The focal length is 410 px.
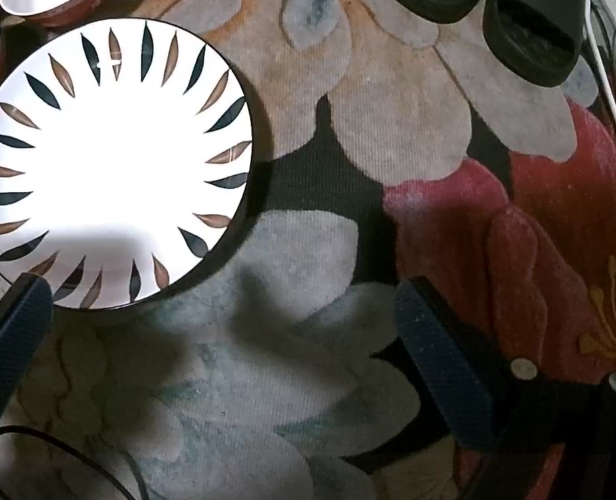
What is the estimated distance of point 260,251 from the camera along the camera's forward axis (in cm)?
24.8

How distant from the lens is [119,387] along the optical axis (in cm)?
22.7

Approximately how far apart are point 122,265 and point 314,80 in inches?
7.05

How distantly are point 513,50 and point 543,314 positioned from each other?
198 mm

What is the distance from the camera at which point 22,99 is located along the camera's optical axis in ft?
0.75

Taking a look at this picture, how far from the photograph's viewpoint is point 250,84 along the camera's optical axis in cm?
26.5

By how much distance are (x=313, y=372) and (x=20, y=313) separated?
0.18 m

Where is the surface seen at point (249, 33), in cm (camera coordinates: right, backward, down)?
(-3.9, -27.1, -16.0)

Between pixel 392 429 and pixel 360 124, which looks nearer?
pixel 392 429

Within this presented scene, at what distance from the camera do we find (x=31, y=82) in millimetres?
228

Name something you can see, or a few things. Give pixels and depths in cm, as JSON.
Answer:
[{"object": "floral rug", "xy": [257, 411], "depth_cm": 23.4}, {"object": "leaf-pattern plate", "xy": [110, 161], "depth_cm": 24.4}]

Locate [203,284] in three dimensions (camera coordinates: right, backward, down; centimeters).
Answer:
(-6.2, -24.2, 2.2)

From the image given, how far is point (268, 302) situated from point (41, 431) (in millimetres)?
178

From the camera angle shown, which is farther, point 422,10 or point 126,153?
point 422,10

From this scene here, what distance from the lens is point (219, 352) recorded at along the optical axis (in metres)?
0.24

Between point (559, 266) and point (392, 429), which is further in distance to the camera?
point (559, 266)

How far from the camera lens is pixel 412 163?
10.49 inches

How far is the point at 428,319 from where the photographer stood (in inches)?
4.10
